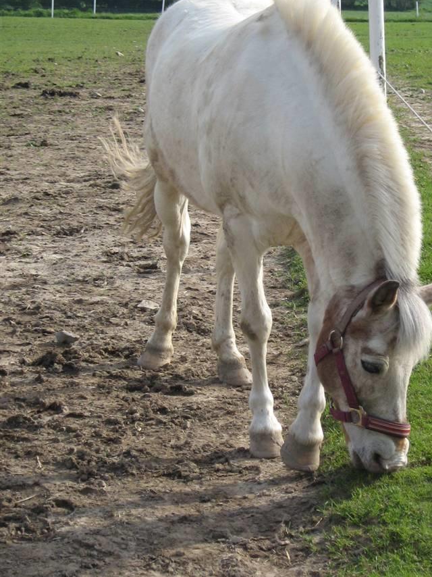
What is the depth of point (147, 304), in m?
5.477
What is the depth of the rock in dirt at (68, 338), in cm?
490.2
